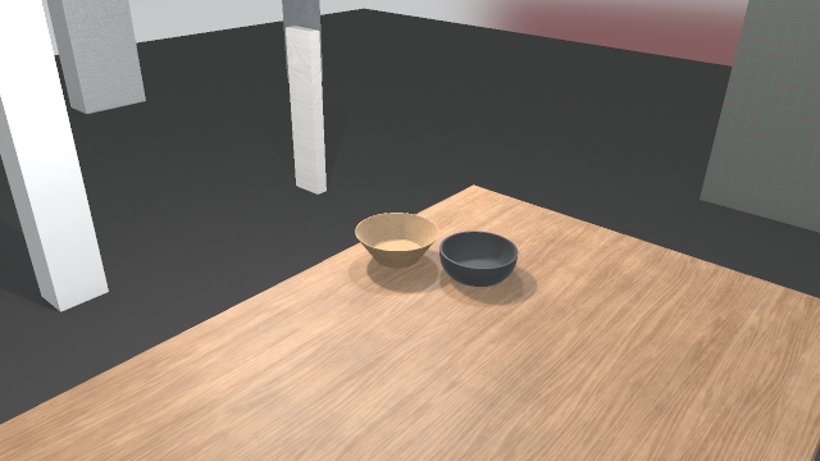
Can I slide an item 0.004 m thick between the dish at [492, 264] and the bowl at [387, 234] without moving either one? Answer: yes
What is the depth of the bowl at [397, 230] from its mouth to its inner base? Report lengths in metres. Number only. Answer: 0.028
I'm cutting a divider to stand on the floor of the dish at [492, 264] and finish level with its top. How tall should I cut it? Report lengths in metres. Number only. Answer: 0.026
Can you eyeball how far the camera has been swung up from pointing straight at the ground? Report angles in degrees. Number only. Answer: 63
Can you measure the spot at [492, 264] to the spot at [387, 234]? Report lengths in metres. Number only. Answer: 0.137
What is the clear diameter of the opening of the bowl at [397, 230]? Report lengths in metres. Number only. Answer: 0.097
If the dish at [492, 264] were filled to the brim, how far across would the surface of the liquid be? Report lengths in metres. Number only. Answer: 0.085
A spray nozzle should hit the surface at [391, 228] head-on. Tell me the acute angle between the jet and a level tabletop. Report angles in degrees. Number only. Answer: 34
